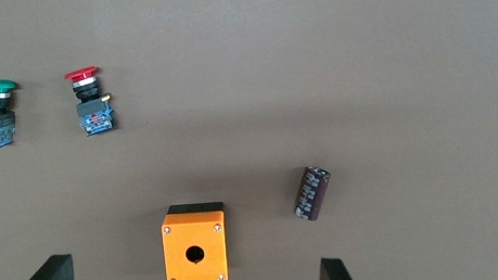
If only the right half of the picture were kept, would the red cap near <85, 73> be cropped out?
Yes.
If the gripper's lateral error is its position minus the red cap near <85, 73>'s, with leftward positive in the camera view, is that error positive or negative?
Negative.
